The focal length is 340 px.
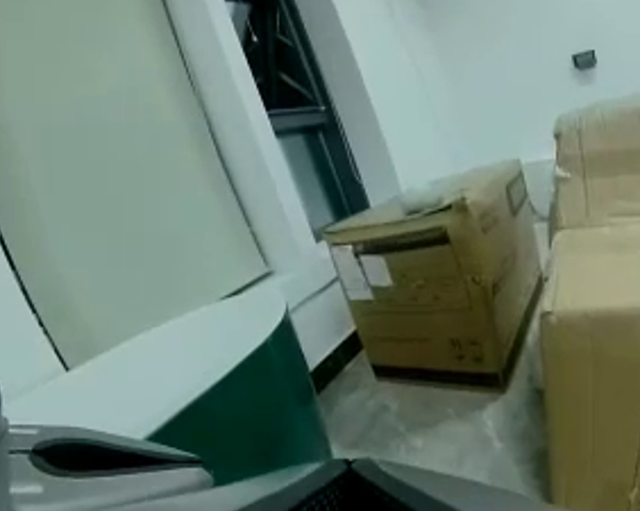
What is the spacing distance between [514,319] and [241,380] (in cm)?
82.6

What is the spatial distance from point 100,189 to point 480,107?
8.586 ft

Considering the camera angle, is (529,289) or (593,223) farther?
(529,289)

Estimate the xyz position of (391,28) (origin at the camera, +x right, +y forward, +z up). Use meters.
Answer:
(0.413, 1.954, 1.432)

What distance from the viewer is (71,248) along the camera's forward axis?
87.5 centimetres

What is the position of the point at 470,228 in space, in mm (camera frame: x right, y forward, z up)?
(326, 705, 64)

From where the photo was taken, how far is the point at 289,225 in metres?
1.192

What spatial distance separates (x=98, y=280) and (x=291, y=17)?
1.637 meters

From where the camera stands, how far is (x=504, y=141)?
8.019 ft

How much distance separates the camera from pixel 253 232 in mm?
1299

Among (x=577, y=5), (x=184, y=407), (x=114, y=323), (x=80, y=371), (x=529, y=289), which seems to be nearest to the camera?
(x=184, y=407)

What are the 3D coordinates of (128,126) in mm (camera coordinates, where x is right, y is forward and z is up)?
(-614, 1027, 420)

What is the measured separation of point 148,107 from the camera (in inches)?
42.50

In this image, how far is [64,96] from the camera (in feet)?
2.930

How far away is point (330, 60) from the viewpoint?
67.33 inches

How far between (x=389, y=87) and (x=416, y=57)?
0.575 m

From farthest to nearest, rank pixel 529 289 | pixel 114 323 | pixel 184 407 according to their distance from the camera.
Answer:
pixel 529 289 → pixel 114 323 → pixel 184 407

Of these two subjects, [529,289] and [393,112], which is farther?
[393,112]

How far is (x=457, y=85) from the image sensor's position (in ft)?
8.251

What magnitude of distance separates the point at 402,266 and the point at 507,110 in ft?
7.416

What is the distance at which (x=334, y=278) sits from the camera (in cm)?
130.6

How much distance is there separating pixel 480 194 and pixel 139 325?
3.292ft

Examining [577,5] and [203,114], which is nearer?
[203,114]
